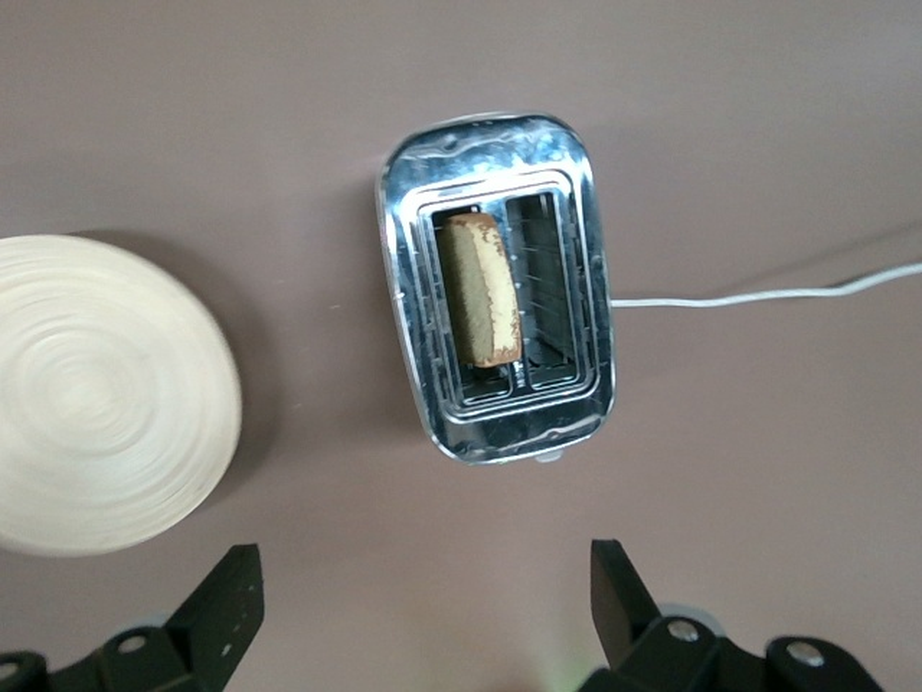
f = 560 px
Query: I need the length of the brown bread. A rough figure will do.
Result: 11 centimetres
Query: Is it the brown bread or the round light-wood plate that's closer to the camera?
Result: the brown bread
